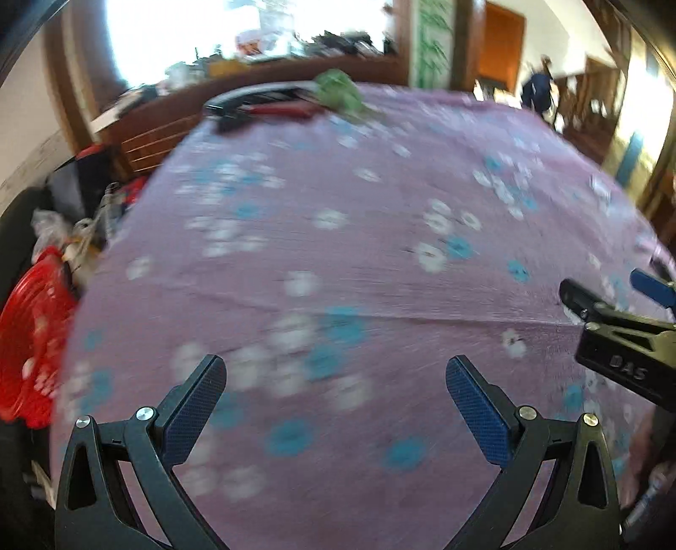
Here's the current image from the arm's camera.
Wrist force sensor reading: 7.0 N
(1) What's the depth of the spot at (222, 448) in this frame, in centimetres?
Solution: 11.2 cm
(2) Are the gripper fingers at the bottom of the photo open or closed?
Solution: Open
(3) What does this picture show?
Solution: It shows a robot gripper held over a table with a flowered purple cloth, in a room with a bright window and a wooden staircase.
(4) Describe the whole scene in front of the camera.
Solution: A large table covered with a purple cloth patterned with white and blue flowers fills most of the view, with a few dark, red and green items at its far end. Behind it is a bright window with a cluttered sill, and a person stands near a wooden staircase at the back right. Two black gripper fingers with blue pads reach in from the bottom, part of another gripper shows at the right edge, and a red plastic basket sits on the left.
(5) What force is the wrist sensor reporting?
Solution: 7.0 N
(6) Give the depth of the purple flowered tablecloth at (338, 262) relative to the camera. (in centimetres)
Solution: 18.6 cm
